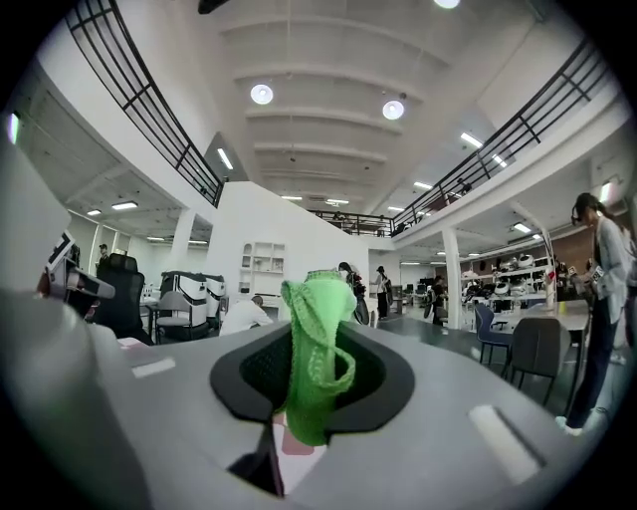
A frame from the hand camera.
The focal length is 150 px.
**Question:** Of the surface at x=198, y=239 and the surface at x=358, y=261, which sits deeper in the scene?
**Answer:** The surface at x=198, y=239, by depth.

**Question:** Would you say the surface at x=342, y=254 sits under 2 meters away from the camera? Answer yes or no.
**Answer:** no

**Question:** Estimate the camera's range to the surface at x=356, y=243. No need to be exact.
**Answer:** The depth is 3.7 meters.

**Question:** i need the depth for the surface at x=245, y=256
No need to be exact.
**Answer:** Close to 3.2 meters.

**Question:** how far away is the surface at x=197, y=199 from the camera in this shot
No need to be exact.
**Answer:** Maybe 2.7 meters.

